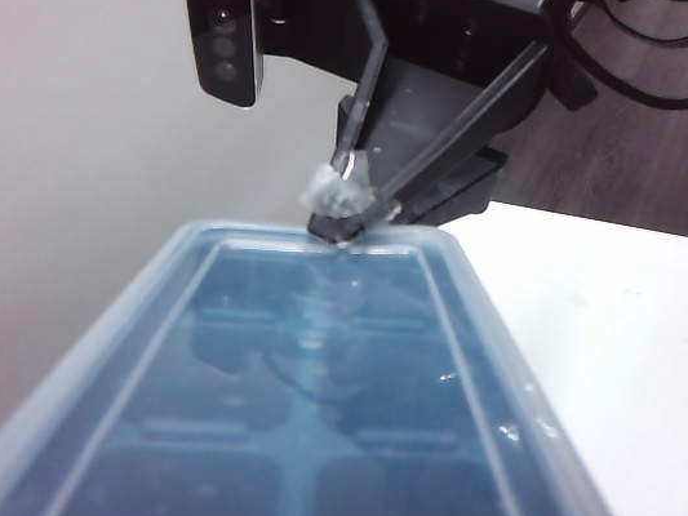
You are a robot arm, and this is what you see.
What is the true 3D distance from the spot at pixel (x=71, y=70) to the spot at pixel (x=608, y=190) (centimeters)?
I get 137.3 centimetres.
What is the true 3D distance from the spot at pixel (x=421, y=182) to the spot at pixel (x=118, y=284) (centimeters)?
I get 66.5 centimetres.
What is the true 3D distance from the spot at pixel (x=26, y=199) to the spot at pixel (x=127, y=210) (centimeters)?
I get 12.8 centimetres.
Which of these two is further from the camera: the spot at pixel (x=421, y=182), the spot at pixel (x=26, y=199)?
I think the spot at pixel (x=26, y=199).
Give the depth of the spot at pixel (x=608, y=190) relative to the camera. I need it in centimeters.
Close to 156.2 centimetres.
